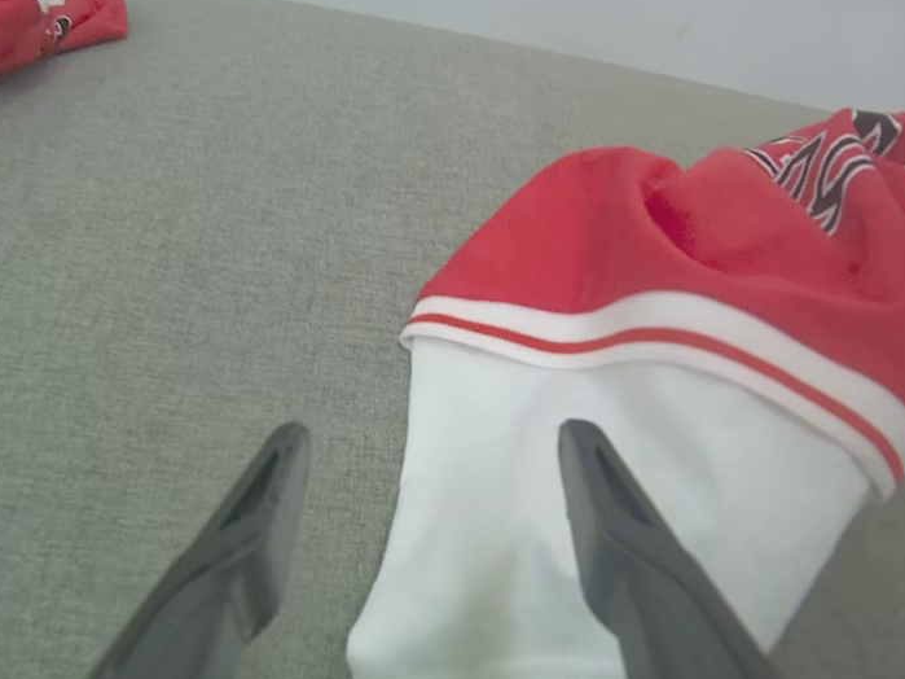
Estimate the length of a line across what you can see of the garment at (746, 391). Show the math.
Physical span ≈ 12.5 cm
Edge pixels: (627, 149), (828, 557)
Span in the image = √((828 − 627)² + (557 − 149)²) = 455 px
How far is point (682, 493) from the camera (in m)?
0.141
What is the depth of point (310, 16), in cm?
36.8
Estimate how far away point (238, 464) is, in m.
0.163
